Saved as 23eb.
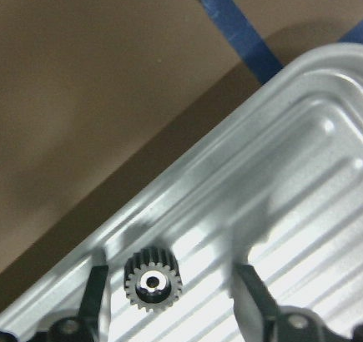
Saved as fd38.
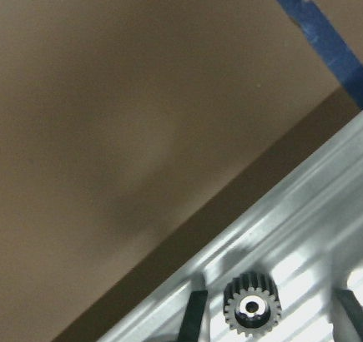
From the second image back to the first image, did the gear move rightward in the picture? no
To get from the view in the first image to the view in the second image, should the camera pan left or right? left
